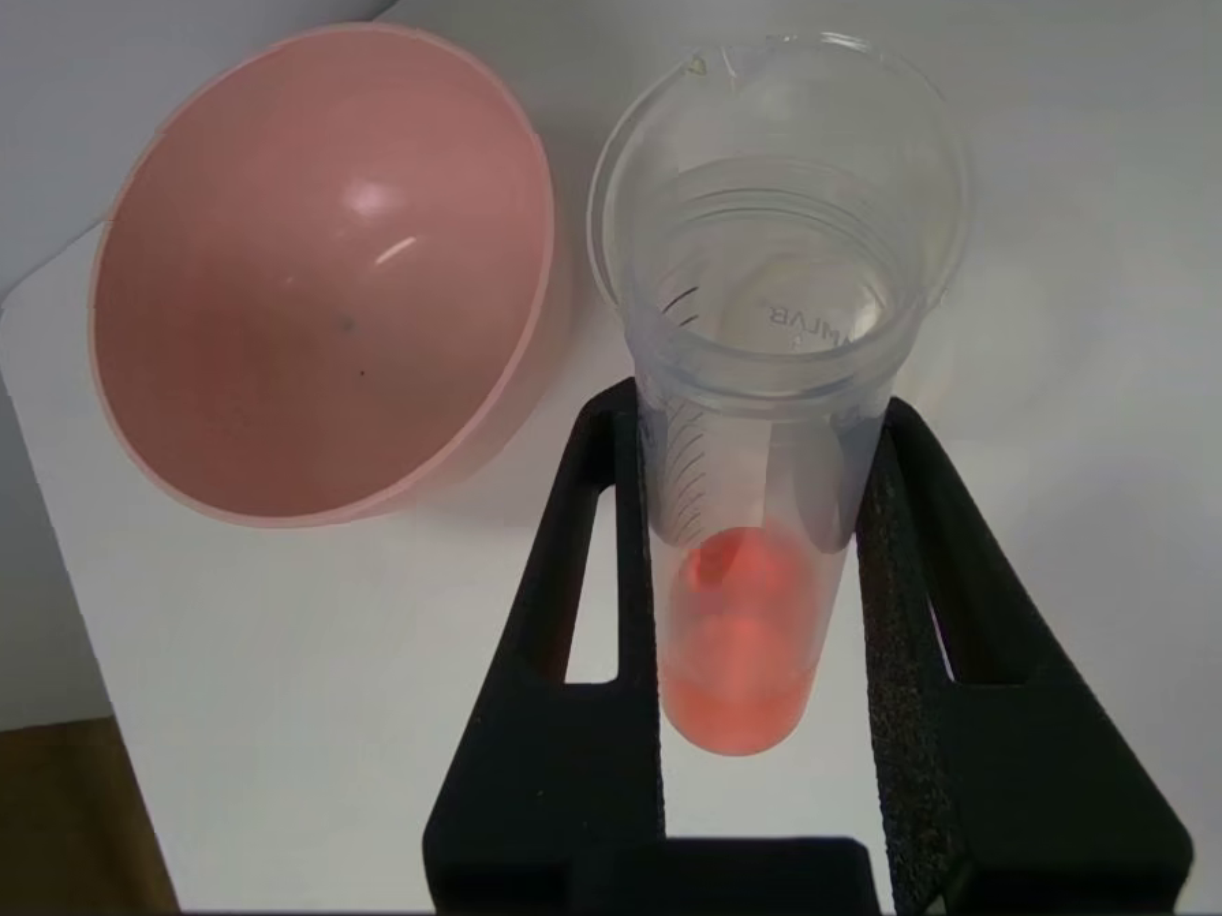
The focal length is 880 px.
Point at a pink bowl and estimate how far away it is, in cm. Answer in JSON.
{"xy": [329, 302], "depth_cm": 31.7}
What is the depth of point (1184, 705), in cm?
24.3
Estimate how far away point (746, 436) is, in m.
0.103
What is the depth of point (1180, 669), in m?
0.244
